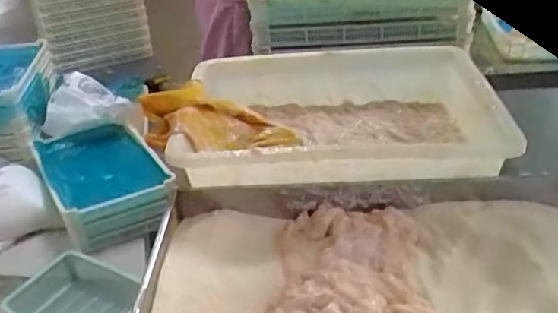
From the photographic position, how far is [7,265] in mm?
1908

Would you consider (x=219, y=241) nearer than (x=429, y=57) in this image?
Yes

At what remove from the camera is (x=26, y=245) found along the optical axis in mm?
1967

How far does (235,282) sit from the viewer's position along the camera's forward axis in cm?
71.1

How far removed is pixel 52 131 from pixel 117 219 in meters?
0.581

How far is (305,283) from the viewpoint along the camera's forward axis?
2.315 feet

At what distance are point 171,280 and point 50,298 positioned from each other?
1206 millimetres

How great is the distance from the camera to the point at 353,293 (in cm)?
67.3

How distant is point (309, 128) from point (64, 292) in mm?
1100

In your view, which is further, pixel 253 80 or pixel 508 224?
pixel 253 80

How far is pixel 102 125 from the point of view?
2.281 meters

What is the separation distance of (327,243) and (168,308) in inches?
8.97

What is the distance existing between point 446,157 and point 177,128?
0.379m

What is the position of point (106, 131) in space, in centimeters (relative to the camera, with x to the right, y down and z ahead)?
(-67.2, -9.9, 226.8)

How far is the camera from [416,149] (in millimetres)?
768

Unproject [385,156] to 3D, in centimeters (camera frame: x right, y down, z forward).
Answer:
(13.9, 0.0, 76.7)

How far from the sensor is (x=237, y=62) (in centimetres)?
107.5

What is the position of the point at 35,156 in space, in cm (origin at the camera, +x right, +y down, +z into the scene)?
(-91.5, -0.1, 219.4)

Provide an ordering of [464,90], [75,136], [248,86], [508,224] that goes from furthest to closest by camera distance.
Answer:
[75,136]
[248,86]
[464,90]
[508,224]

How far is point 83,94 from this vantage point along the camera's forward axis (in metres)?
2.424

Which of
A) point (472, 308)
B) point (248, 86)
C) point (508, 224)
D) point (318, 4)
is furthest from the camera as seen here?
point (318, 4)

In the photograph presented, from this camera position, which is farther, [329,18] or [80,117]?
[80,117]

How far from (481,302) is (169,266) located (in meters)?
0.374
